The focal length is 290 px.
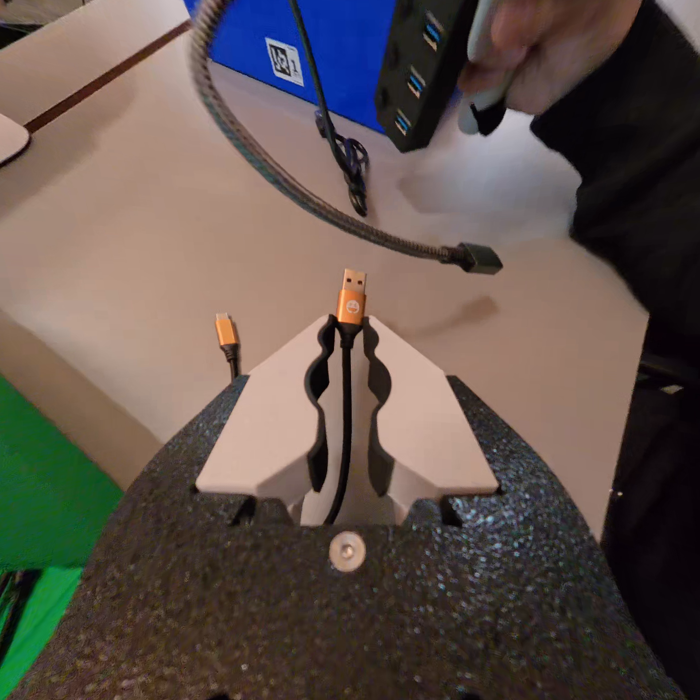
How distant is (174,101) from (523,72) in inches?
13.57

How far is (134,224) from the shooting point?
10.00 inches

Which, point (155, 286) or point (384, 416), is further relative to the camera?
point (155, 286)

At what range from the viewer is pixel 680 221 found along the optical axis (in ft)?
0.591

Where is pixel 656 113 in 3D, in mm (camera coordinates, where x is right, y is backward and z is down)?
(175, -167, -135)

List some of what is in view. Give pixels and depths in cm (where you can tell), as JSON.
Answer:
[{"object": "dark connector", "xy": [479, 257], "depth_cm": 15.3}, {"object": "orange USB-A plug", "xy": [352, 299], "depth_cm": 14.4}, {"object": "blue bin", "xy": [303, 49]}, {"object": "braided grey cable", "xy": [288, 178]}]

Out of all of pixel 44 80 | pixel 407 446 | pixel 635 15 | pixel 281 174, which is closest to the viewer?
pixel 407 446

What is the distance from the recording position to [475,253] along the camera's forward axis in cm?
15.2

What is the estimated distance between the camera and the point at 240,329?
0.214 metres

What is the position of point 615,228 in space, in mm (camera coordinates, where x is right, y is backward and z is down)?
(187, -207, -85)

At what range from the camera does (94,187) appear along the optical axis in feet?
0.893

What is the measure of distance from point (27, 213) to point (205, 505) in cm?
35.8

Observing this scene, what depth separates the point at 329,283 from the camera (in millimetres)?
228

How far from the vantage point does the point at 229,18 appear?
0.946ft

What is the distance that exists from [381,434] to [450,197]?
257 mm

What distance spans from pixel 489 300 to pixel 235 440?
0.207 meters

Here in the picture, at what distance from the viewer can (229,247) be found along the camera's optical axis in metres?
0.243

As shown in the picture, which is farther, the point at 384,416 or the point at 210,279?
the point at 210,279
